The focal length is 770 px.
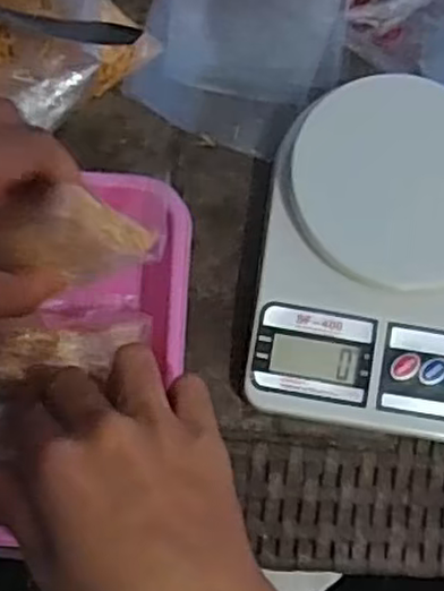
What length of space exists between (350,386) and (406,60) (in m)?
0.196

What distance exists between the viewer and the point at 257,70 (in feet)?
1.451

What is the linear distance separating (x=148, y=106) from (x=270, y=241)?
0.102 metres

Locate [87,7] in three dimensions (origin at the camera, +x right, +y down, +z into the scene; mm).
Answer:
(-63, -133, 367)

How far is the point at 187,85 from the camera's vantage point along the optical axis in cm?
43.4

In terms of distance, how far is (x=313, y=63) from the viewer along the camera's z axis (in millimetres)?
445

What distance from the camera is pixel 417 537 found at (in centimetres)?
38.5

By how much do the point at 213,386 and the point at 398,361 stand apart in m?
0.093

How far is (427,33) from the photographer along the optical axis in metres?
0.458

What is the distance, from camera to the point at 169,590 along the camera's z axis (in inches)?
9.57

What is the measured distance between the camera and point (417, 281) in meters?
0.396

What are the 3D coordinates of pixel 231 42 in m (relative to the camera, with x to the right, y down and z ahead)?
(0.005, -0.139, 0.444)

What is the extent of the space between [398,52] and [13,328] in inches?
10.60

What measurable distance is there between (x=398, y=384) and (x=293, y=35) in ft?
0.670

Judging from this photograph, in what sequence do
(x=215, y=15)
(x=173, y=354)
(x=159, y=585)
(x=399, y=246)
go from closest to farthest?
(x=159, y=585)
(x=173, y=354)
(x=399, y=246)
(x=215, y=15)

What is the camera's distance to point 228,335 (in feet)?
1.318

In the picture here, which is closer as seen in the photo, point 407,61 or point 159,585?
point 159,585

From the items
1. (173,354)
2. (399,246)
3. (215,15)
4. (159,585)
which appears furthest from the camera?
(215,15)

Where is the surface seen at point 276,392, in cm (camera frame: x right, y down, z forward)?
(2.7, 4.8, 38.0)

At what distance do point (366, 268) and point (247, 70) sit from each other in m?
0.134

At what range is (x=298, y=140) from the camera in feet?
1.318

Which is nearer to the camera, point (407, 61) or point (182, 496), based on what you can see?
point (182, 496)

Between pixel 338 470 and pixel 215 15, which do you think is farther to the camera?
pixel 215 15
